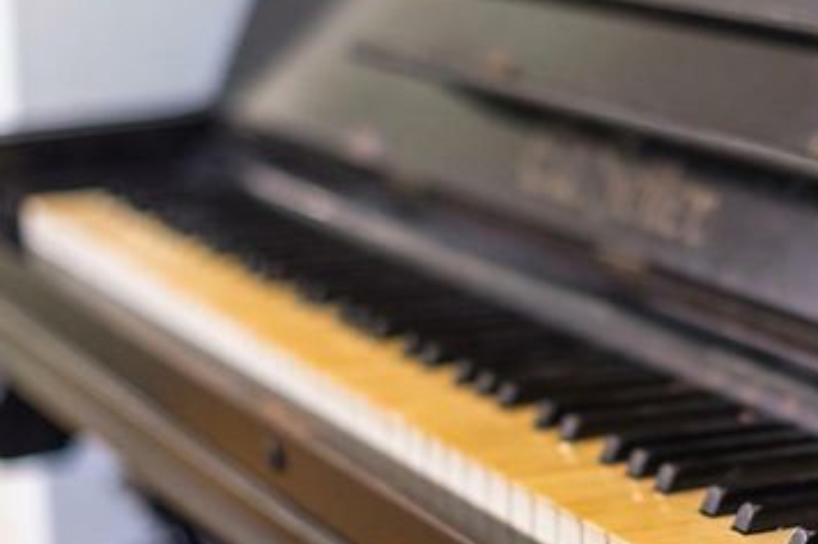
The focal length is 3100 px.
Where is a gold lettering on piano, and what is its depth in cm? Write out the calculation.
Location: (616, 187)
Edges: (520, 157), (708, 216)
Size in the image = sqrt((708 - 520)**2 + (216 - 157)**2) = 197 px
True size ~ 8.9 cm
Depth = focal length * true size / size in the image = 3100 * 8.9 / 197 = 140.1 cm
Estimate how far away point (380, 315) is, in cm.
138.4
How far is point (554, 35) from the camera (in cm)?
146.0
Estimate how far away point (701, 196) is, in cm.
132.5
